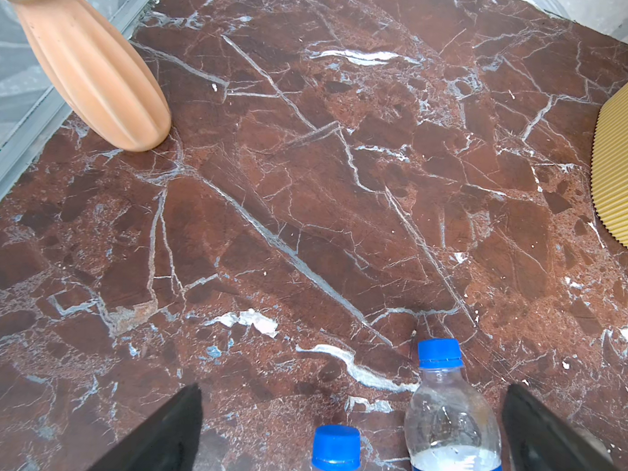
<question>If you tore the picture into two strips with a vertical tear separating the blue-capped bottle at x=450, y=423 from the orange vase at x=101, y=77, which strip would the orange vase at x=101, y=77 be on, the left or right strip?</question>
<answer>left</answer>
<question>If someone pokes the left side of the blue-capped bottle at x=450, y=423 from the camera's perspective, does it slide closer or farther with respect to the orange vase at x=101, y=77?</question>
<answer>farther</answer>
